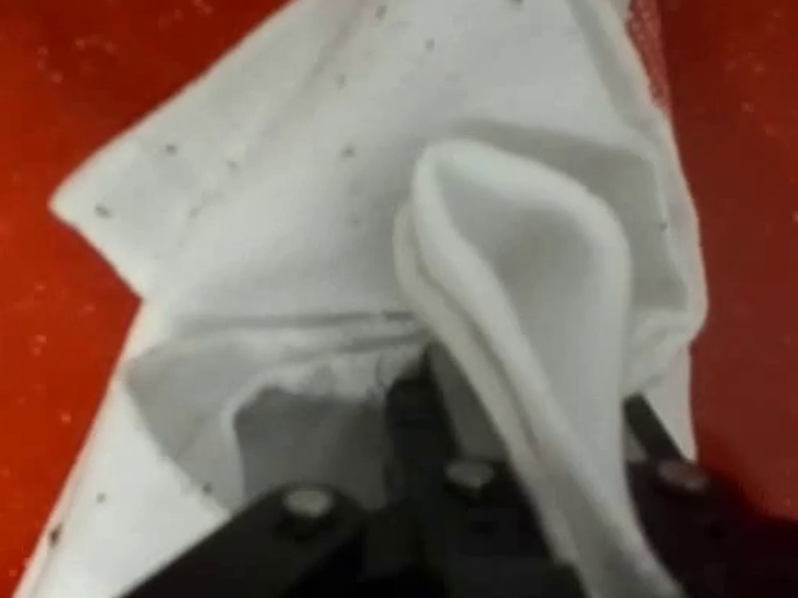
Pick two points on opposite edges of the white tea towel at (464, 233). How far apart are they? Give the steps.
Actual span ≈ 8.3 cm
Endpoints: (90, 240), (695, 229)
Span in pixels = √((695 − 90)² + (240 − 229)²) = 605 px
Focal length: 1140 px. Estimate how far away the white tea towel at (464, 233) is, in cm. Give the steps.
Depth = focal length × actual span ÷ span in pixels = 1140 × 8.3 ÷ 605 = 15.6 cm
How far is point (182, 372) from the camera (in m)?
0.15
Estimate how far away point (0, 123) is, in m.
0.16
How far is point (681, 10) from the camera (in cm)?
15.8
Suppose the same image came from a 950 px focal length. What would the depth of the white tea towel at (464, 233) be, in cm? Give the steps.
Depth = focal length × actual span ÷ span in pixels = 950 × 8.3 ÷ 605 = 13.0 cm
